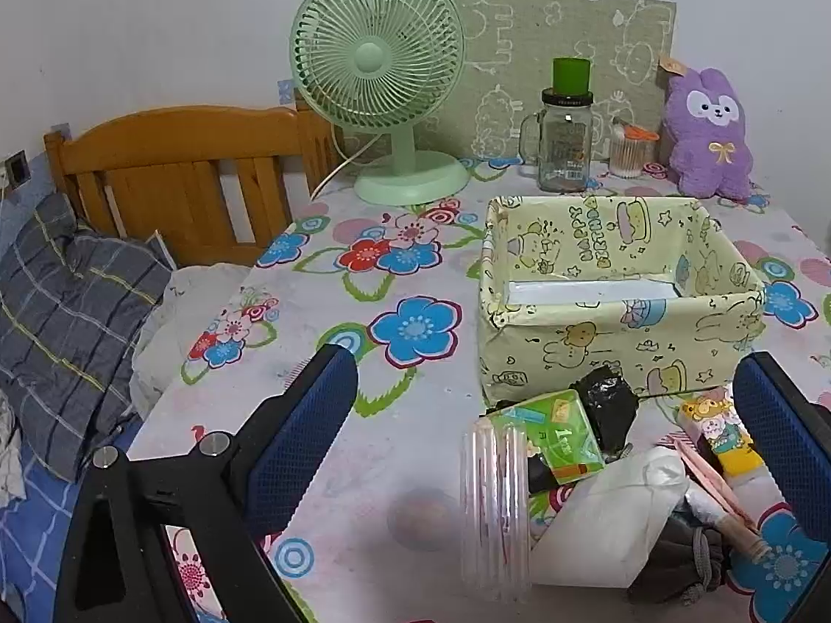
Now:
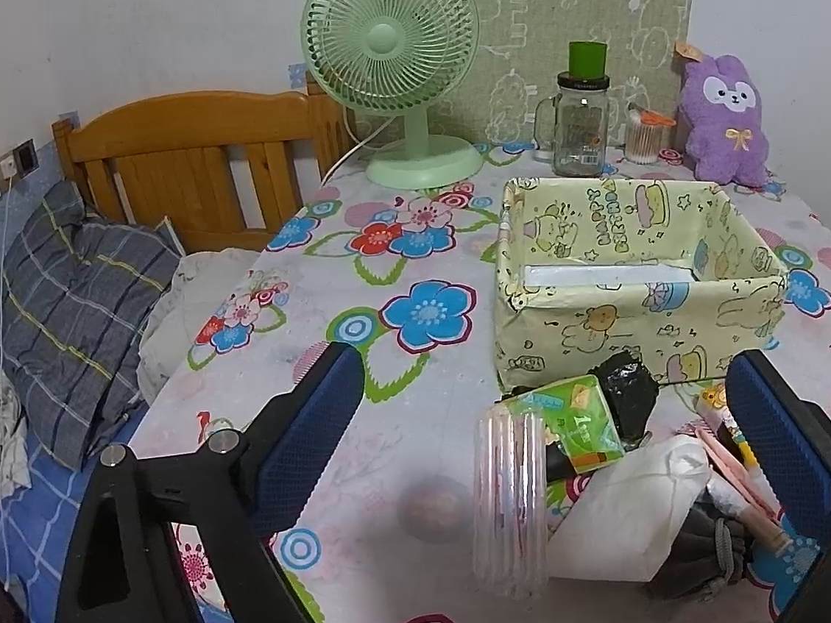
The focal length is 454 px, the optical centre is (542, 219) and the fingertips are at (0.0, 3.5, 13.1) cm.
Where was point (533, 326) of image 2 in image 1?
[515, 342]
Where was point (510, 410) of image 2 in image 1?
[493, 424]
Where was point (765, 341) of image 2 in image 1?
[745, 354]
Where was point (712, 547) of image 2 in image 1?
[690, 555]
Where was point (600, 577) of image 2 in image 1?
[582, 583]
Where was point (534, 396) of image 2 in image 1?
[517, 410]
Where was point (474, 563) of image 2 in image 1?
[462, 570]
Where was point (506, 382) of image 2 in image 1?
[490, 396]
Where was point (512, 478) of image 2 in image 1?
[496, 489]
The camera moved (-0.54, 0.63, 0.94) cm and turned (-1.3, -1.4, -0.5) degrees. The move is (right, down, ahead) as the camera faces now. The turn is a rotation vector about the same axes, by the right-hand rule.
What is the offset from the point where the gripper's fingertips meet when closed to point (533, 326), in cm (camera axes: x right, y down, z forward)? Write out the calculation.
In image 1: (515, 342)
Lens distortion: small
With the camera's turn undone = (515, 342) rotated by (1.3, 1.4, 0.5) degrees = (525, 331)
Disparity in x = 525 - 533 = -8 px, too small to triangulate
Depth: about 26.8 cm
Right of the camera = (x - centre x) * depth / focal length = (533 - 542) * 26.8 / 454 = -0.5 cm
Down from the camera = (y - centre y) * depth / focal length = (326 - 219) * 26.8 / 454 = 6.3 cm
Offset = (right, down, depth) - fingertips = (-0.5, 6.3, 26.8) - (0.0, 3.5, 13.1) = (-0.5, 2.8, 13.7) cm
Would the fingertips close on that exact spot? no
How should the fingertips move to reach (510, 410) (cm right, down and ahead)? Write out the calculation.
In image 1: (493, 424)
Lens distortion: small
With the camera's turn undone = (493, 424) rotated by (1.3, 1.4, 0.5) degrees = (503, 411)
Disparity in x = 503 - 510 = -7 px, too small to triangulate
Depth: about 23.8 cm
Right of the camera: about -1.8 cm
Down from the camera: about 10.7 cm
Offset = (right, down, depth) - fingertips = (-1.8, 10.7, 23.8) - (0.0, 3.5, 13.1) = (-1.8, 7.2, 10.7) cm
Would the fingertips close on that exact spot? no
